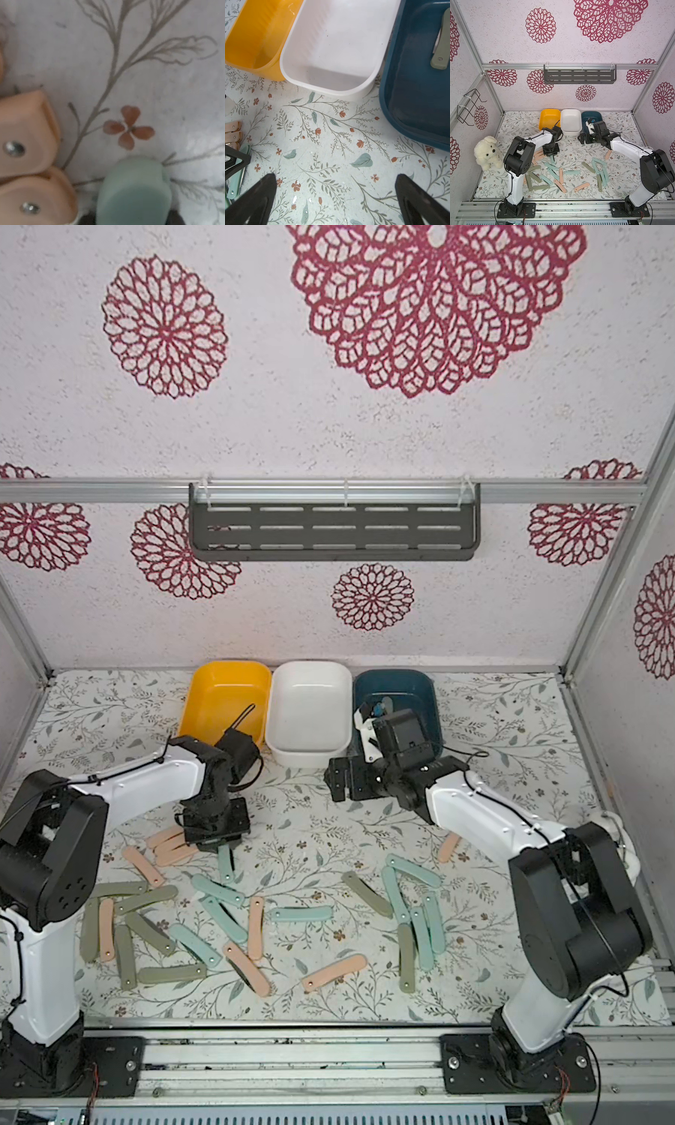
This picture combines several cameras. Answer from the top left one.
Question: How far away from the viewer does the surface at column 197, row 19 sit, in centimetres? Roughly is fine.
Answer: around 6 cm

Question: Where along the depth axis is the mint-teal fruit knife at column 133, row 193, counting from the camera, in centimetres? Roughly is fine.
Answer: around 8 cm

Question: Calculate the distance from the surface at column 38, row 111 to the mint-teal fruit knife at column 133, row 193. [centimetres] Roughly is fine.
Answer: around 4 cm

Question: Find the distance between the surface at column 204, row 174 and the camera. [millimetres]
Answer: around 87 mm

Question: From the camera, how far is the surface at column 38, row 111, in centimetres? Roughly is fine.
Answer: around 7 cm

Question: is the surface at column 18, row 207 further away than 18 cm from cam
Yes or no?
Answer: no

